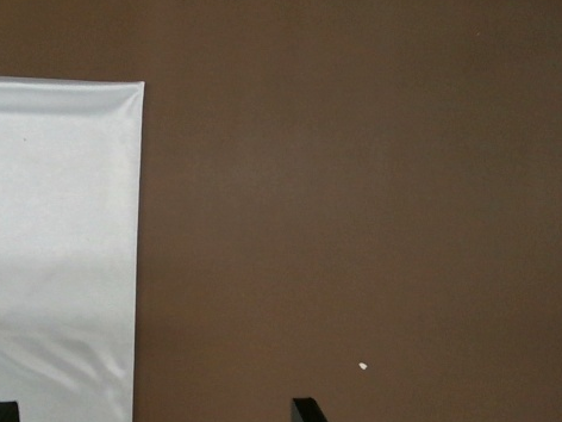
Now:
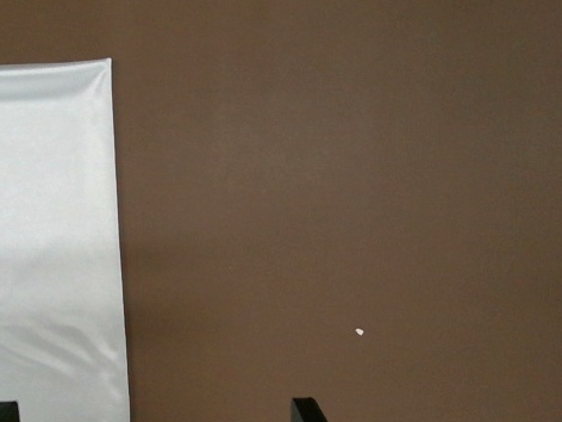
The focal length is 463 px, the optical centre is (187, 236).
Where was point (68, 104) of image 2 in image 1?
[98, 121]
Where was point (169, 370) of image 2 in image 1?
[175, 391]
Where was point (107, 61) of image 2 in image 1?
[141, 84]
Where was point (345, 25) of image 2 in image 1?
[369, 72]
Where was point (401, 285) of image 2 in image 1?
[406, 323]
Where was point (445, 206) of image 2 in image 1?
[452, 250]
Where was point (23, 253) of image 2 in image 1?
[38, 264]
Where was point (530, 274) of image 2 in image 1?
[527, 321]
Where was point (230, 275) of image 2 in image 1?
[242, 302]
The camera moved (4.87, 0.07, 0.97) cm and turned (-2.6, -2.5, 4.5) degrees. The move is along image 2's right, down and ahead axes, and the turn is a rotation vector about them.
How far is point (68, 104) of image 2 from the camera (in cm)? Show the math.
Match in image 1: (98, 121)
Lens distortion: small
Corrected for the turn = (98, 121) rotated by (2.6, 2.5, -4.5) degrees = (108, 106)
Shift in x = 108 − 68 = 40 px
Pixels from centre = 108 − 187 = -79 px
Depth = (focal length × move right − pixels from centre × move ahead) ÷ shift = (463 × 4.87 − (-79) × 0.97) ÷ 40 = (2254.81 − (-76.63)) ÷ 40 = 2331.44 ÷ 40 = 58.3 cm
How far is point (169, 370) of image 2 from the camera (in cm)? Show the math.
Match in image 1: (175, 391)
Lens distortion: small
Corrected for the turn = (175, 391) rotated by (2.6, 2.5, -4.5) degrees = (206, 368)
Shift in x = 206 − 169 = 37 px
Pixels from centre = 206 − 187 = 19 px
Depth = (focal length × move right − pixels from centre × move ahead) ÷ shift = (463 × 4.87 − 19 × 0.97) ÷ 37 = (2254.81 − 18.43) ÷ 37 = 2236.38 ÷ 37 = 60.4 cm
